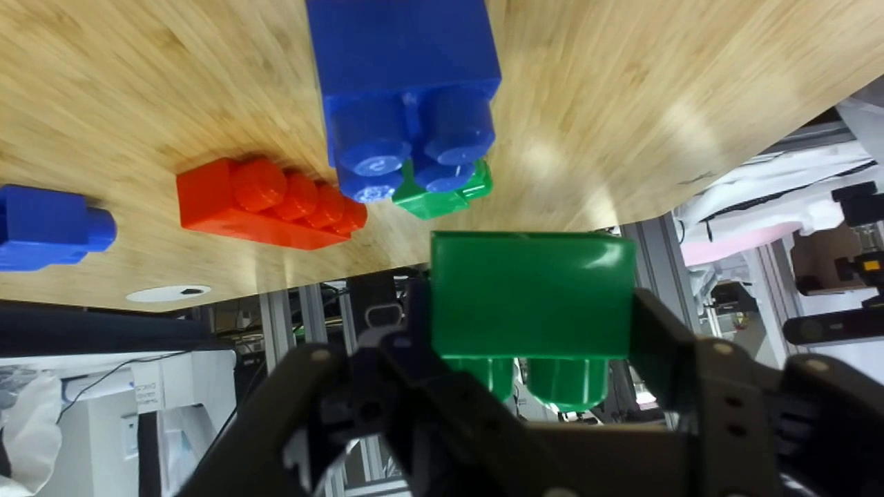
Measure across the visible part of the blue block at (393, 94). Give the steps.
True span ≈ 6.2 cm
Opposite edges: (323, 103), (500, 81)
Apparent span = √((500 − 323)² + (103 − 81)²) = 178 px
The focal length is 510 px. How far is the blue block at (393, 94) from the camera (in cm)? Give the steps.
Distance = focal length × true span / apparent span = 510 × 6.2 / 178 = 17.8 cm
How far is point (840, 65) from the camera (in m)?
0.313
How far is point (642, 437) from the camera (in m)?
0.093
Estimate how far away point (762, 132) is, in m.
0.420
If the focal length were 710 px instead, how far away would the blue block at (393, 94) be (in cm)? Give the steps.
Distance = focal length × true span / apparent span = 710 × 6.2 / 178 = 24.7 cm
